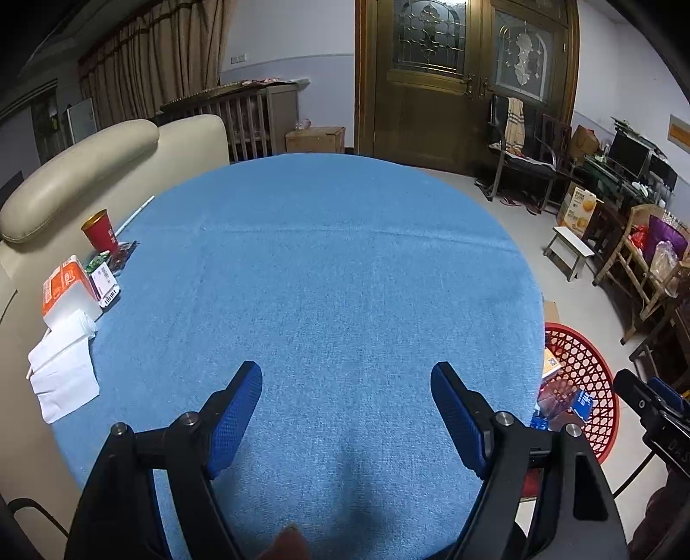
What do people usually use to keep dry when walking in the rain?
An umbrella or a raincoat
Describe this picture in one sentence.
Two black grippers with blue pads reach over a mostly empty surface covered in blue cloth, in a room with a cream sofa, a dark double door and a cluttered desk.
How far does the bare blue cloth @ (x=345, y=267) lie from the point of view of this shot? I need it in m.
Its depth is about 0.330 m.
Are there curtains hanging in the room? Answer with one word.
Yes
